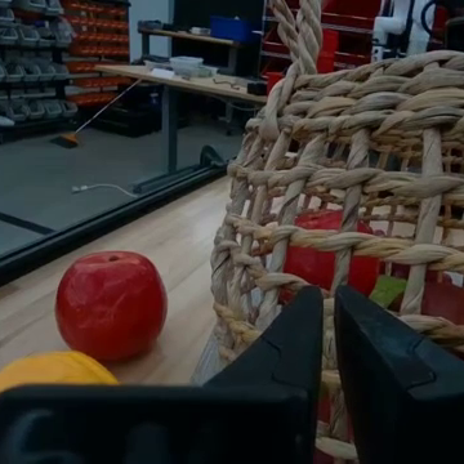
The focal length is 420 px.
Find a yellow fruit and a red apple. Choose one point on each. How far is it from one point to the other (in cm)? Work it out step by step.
Yellow fruit: at (62, 366), depth ≈ 21.0 cm
Red apple: at (110, 302), depth ≈ 30.3 cm
Offset in the image plane ≈ 2.4 cm
Depth offset = 30.3 − 21.0 = 9.3 cm
Distance = √(offset in the image plane² + depth offset²) = √(2.4² + 9.3²) = 9.6 cm
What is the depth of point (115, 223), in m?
0.54
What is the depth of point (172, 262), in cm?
47.9
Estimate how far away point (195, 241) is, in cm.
53.4
